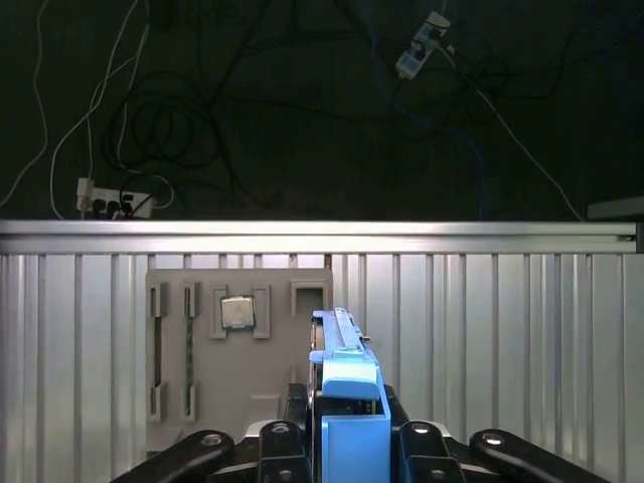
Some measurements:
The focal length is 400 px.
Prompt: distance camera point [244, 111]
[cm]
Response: 128.1 centimetres or so.

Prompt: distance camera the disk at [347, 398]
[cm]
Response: 12.6 centimetres or so.

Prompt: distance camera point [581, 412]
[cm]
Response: 47.5 centimetres or so.

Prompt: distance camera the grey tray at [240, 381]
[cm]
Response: 43.9 centimetres or so.

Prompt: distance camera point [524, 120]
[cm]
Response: 133.6 centimetres or so.

